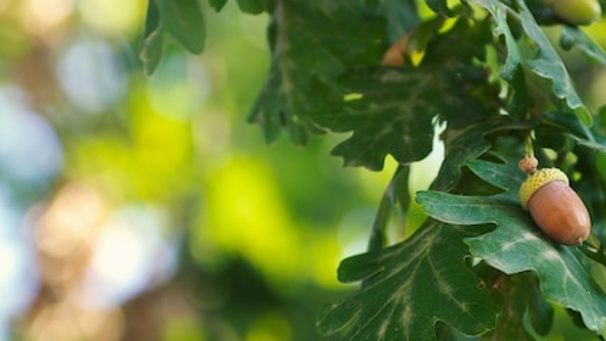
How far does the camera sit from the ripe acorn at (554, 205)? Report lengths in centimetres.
Roughly 54.1 centimetres from the viewpoint.

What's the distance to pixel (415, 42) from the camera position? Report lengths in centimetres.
I'd estimate 61.4 centimetres.

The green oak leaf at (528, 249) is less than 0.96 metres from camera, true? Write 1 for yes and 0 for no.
1

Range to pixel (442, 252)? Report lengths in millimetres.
Close to 556 millimetres.

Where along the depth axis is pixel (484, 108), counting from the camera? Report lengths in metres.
Looks like 0.598 metres.

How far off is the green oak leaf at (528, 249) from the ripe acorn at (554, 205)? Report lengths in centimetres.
Estimated: 1.6 centimetres.

